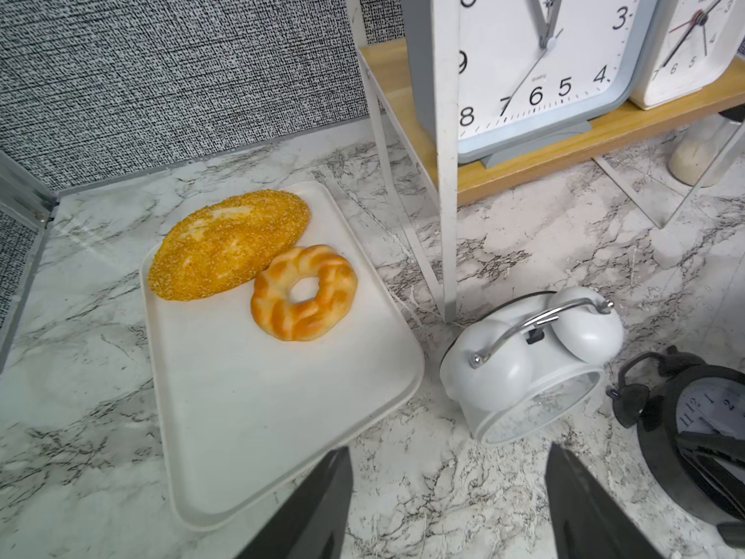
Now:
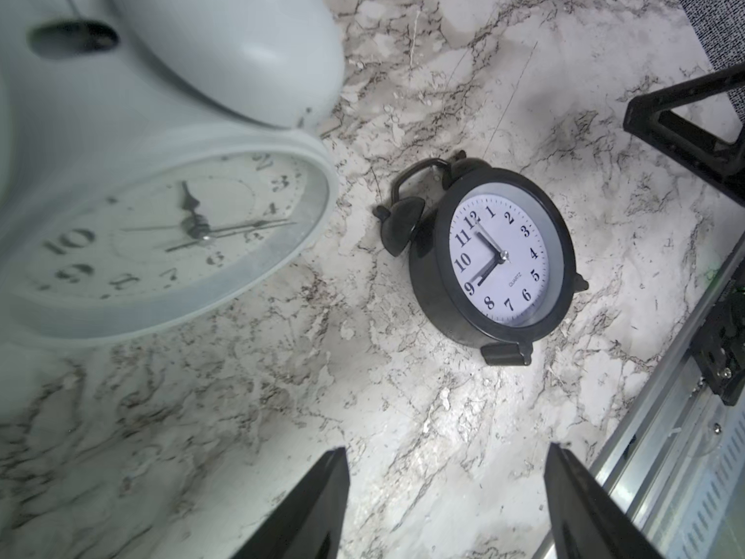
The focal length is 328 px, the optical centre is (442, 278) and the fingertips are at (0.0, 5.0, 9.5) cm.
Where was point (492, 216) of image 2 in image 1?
[711, 402]
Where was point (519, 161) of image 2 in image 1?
[738, 353]
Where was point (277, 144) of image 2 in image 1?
[592, 369]
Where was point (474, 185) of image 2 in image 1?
[694, 378]
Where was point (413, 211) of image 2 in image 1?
[640, 396]
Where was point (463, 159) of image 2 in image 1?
[676, 353]
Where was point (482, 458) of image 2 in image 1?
out of view
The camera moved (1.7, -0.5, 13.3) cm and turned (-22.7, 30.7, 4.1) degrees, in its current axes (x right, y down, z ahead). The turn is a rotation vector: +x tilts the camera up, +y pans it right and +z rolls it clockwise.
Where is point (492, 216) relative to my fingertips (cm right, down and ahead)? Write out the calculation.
In image 1: (711, 402)
Lens distortion: small, but non-square pixels can throw off triangulation
Depth by eye ~ 20.3 cm
Right of the camera ~ 3.1 cm
Down from the camera ~ -3.6 cm
From the fingertips = (right, down, depth) - fingertips = (3.1, -3.6, 20.3) - (0.0, 5.0, 9.5) = (3.1, -8.6, 10.8) cm
Between the fingers? no
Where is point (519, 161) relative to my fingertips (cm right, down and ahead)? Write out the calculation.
In image 1: (738, 353)
Lens distortion: small, but non-square pixels can throw off triangulation
Depth by eye ~ 26.2 cm
Right of the camera ~ 6.2 cm
Down from the camera ~ -8.7 cm
From the fingertips = (right, down, depth) - fingertips = (6.2, -8.7, 26.2) - (0.0, 5.0, 9.5) = (6.2, -13.7, 16.7) cm
Between the fingers? no
